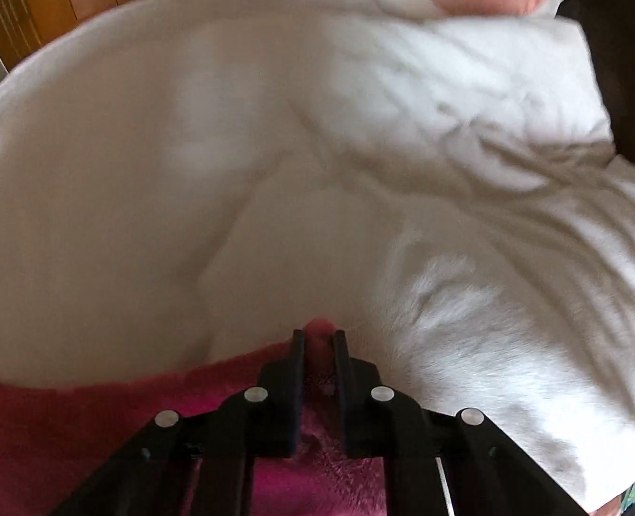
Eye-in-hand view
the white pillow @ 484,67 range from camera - 23.9 cm
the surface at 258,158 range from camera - 18.5 cm
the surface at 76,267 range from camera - 14.8 cm
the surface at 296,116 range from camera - 19.8 cm
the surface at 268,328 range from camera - 14.9 cm
